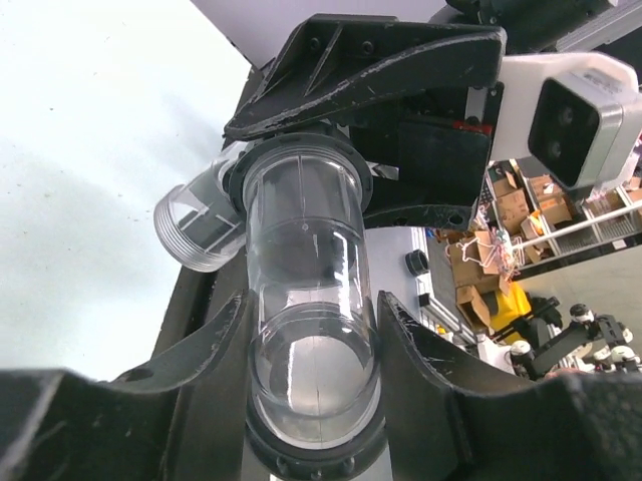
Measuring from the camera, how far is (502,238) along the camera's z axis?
3.69m

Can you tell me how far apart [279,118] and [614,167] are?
143 mm

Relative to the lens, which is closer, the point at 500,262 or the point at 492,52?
the point at 492,52

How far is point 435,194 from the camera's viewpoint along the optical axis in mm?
206

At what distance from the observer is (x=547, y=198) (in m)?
3.90

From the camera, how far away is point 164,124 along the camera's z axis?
460 mm

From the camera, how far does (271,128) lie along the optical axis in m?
0.16

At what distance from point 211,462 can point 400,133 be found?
0.544 feet

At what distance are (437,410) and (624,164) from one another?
16.0 centimetres

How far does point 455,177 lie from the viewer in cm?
20.0

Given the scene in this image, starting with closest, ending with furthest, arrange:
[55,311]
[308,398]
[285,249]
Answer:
1. [308,398]
2. [285,249]
3. [55,311]

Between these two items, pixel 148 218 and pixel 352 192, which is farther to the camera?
pixel 148 218

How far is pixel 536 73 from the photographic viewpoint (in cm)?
17.1

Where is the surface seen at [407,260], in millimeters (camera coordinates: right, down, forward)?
(190, 34, 869)

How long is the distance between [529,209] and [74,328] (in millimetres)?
4341

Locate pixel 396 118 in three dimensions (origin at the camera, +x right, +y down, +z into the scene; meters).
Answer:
(0.037, -0.063, 0.194)

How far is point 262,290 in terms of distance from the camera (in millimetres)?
135

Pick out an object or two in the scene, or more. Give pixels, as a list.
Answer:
- clear pipe (306, 230)
